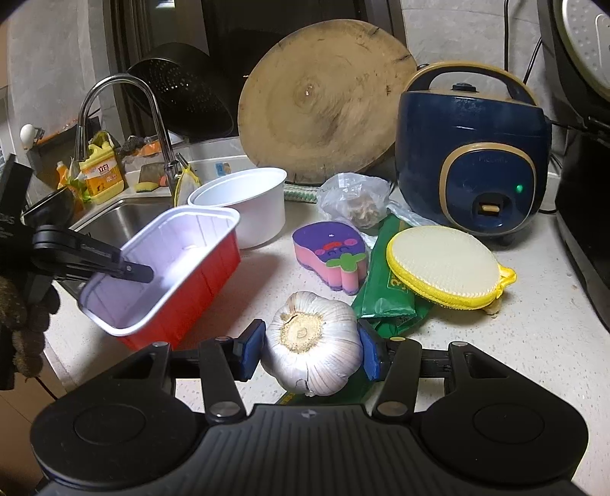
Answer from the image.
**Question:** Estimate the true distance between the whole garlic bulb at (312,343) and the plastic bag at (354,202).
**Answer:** about 0.251 metres

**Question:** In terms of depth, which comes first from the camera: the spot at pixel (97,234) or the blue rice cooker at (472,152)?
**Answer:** the blue rice cooker at (472,152)

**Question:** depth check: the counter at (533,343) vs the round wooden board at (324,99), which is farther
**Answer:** the round wooden board

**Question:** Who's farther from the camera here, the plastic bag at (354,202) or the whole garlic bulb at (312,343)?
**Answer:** the plastic bag

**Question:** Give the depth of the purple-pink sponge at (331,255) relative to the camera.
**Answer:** about 0.295 metres

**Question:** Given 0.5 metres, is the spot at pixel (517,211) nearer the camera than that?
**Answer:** yes

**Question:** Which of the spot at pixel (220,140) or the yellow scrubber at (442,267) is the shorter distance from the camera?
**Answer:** the yellow scrubber at (442,267)

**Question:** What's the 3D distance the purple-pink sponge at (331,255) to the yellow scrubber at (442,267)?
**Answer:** about 0.117 metres

